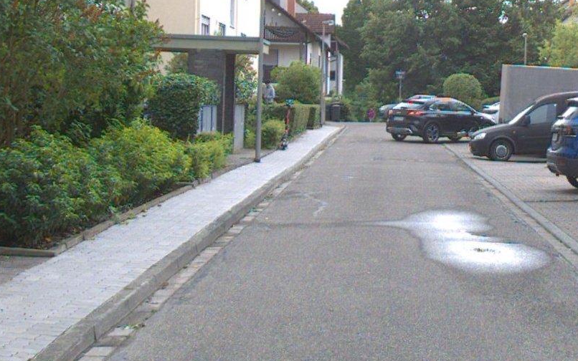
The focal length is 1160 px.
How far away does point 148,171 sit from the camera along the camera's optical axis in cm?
1437

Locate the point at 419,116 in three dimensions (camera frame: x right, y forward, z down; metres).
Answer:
(4.36, 38.57, -2.04)

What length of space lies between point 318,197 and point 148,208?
4.31 meters

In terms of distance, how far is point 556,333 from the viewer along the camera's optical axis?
24.6 ft

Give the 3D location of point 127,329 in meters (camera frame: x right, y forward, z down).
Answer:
(-1.08, 8.04, 0.95)

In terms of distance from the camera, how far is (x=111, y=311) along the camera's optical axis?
8192 mm

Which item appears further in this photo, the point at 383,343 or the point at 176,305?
the point at 176,305

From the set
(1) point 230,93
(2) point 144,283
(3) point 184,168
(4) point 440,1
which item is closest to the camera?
(2) point 144,283

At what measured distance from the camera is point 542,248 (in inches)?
461

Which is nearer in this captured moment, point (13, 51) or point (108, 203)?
point (108, 203)

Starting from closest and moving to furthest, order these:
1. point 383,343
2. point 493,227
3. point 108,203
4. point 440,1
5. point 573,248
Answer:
point 383,343
point 573,248
point 108,203
point 493,227
point 440,1

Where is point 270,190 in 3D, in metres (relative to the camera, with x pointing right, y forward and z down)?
(-0.29, 18.83, 0.15)

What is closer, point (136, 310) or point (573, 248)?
point (136, 310)

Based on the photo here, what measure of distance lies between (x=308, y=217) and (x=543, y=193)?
491cm

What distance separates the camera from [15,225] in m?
10.6

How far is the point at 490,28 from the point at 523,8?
2.53 m

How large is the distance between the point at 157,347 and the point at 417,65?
6281cm

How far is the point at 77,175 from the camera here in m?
11.2

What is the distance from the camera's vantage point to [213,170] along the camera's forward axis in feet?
66.2

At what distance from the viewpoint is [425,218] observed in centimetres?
1484

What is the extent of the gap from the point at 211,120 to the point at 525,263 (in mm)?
14722

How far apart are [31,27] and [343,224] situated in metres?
4.36

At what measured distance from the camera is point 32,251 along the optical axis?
34.1 ft
